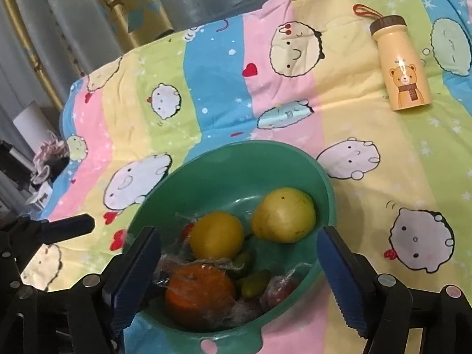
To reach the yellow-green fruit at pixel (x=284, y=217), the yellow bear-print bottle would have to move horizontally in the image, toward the left.
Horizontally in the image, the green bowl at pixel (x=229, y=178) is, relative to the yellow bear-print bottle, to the left.
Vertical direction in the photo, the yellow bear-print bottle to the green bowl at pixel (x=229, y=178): down.
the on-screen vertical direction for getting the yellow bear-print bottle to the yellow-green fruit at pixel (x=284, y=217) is down
